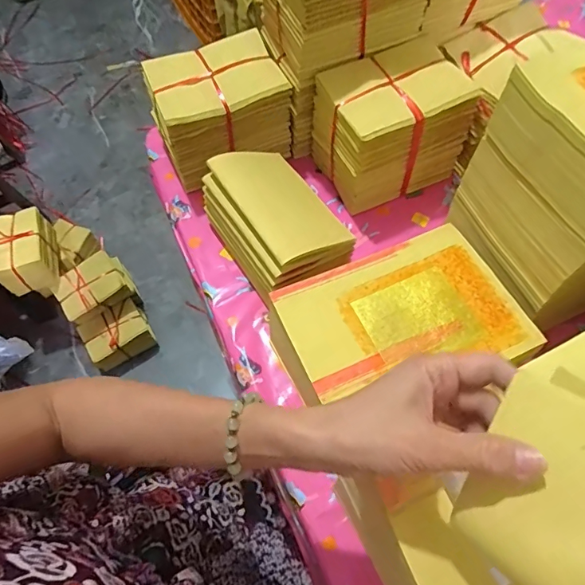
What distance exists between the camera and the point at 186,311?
4.448 ft

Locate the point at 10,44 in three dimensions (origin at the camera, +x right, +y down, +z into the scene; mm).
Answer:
(-1227, -1081, 1882)

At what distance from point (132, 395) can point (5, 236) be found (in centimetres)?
93.3

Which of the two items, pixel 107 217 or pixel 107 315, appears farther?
pixel 107 217

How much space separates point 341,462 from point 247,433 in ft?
0.210

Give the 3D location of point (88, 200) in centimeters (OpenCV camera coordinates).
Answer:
(-71.9, -32.4, 155.2)

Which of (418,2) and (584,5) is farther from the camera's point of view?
(584,5)

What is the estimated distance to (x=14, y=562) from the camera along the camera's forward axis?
246 millimetres

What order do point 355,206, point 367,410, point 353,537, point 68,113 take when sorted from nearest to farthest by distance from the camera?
point 367,410 → point 353,537 → point 355,206 → point 68,113

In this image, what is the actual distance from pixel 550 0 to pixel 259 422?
3.068 ft

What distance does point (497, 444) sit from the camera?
0.240 metres

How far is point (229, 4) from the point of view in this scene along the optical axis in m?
1.542

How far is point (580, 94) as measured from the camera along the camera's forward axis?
15.08 inches

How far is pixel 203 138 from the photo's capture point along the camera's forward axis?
54.2 centimetres

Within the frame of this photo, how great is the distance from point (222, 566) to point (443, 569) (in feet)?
0.919

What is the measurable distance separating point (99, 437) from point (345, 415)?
17.9 centimetres

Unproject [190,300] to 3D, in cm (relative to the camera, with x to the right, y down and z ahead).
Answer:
(-31.3, 2.2, 137.0)

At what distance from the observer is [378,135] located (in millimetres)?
483

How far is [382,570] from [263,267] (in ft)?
0.991

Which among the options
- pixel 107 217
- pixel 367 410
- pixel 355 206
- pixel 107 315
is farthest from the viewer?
pixel 107 217

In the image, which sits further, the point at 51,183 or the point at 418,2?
the point at 51,183

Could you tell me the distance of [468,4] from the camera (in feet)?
1.758

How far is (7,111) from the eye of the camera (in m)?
1.602
